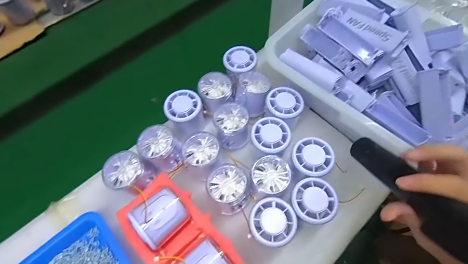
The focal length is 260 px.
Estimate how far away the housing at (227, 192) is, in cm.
36.2
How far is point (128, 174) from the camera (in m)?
0.354
